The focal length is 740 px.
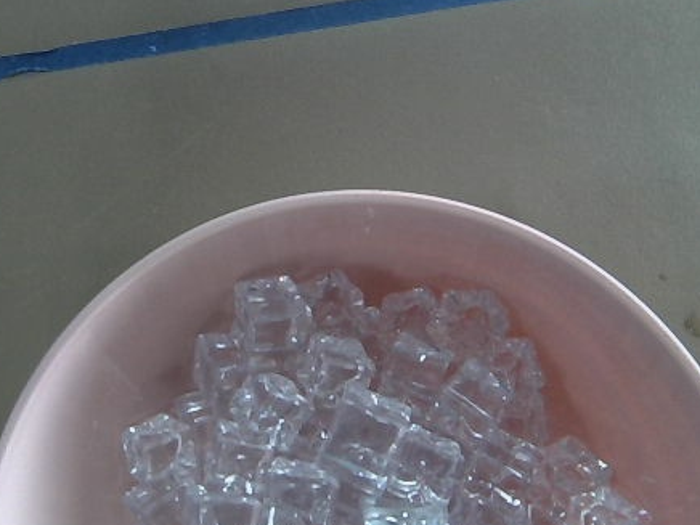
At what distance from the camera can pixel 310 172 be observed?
0.299 m

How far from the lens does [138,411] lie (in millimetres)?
251

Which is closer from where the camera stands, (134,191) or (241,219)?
(241,219)

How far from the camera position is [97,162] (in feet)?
0.993

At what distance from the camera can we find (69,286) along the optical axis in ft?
0.983

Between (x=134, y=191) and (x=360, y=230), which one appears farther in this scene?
(x=134, y=191)

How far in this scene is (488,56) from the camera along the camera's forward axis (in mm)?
299

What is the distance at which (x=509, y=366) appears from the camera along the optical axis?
25.1 cm

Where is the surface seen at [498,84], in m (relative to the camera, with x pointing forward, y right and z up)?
(0.298, 0.059, 0.071)

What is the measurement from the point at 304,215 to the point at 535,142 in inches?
5.21

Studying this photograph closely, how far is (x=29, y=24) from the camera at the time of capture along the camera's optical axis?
308mm

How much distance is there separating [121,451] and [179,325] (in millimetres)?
50

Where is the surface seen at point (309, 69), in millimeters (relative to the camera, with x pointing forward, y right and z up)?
(302, -17, 79)

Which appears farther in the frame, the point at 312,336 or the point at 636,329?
the point at 312,336

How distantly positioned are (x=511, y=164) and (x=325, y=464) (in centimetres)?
13.7

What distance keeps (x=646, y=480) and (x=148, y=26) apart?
0.825 ft

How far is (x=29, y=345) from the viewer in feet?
0.979

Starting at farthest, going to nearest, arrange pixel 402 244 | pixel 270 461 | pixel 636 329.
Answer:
pixel 270 461
pixel 402 244
pixel 636 329

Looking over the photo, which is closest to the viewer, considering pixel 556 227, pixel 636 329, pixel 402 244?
pixel 636 329

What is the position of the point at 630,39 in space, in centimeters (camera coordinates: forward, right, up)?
(29.7, 11.1, 8.9)

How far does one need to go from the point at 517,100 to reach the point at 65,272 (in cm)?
19.6

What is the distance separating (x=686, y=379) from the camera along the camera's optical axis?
0.190 meters

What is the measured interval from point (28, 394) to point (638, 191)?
229 mm
